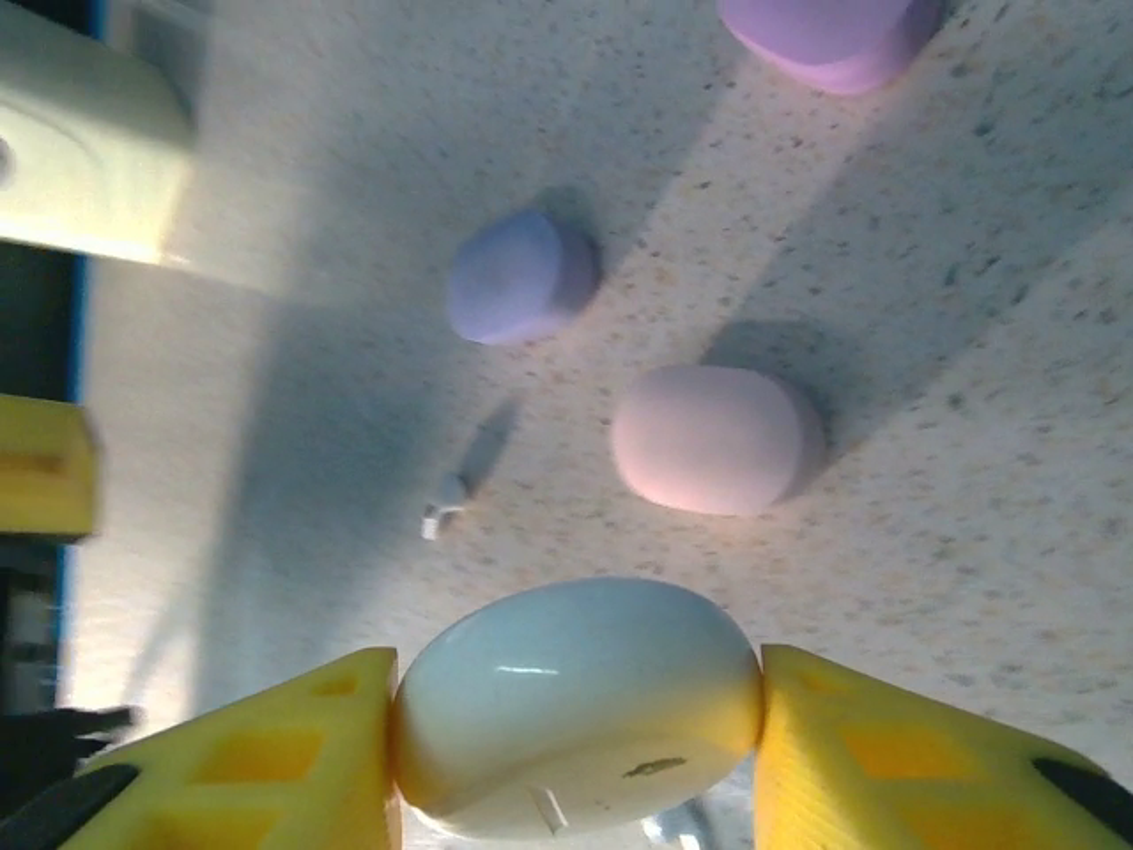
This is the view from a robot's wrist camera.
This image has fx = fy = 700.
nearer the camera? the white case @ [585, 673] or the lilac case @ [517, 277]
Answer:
the white case
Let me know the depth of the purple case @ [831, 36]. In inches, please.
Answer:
~6.7 inches
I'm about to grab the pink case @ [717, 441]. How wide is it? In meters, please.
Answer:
~0.040 meters
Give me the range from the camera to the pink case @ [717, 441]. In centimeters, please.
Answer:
~18.5 centimeters
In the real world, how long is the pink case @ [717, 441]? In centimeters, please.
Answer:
~6.2 centimeters
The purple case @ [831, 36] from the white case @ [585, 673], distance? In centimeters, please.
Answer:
~17.0 centimeters
